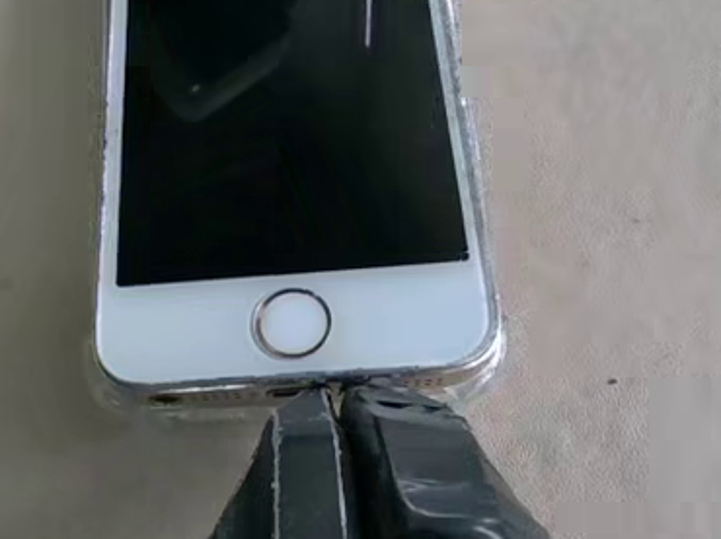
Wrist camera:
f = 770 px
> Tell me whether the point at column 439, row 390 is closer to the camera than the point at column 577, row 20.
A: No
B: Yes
B
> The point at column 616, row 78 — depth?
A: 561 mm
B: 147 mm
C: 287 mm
B
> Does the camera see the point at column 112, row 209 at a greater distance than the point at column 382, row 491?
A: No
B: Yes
B
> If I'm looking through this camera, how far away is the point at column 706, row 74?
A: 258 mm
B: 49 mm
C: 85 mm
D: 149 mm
D
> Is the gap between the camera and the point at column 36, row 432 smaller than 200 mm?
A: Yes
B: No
A
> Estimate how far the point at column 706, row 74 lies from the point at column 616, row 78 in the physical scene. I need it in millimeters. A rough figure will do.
16 mm
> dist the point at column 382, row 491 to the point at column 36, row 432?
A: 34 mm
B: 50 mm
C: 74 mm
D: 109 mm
C
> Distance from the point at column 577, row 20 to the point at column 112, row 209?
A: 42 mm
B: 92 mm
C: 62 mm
B
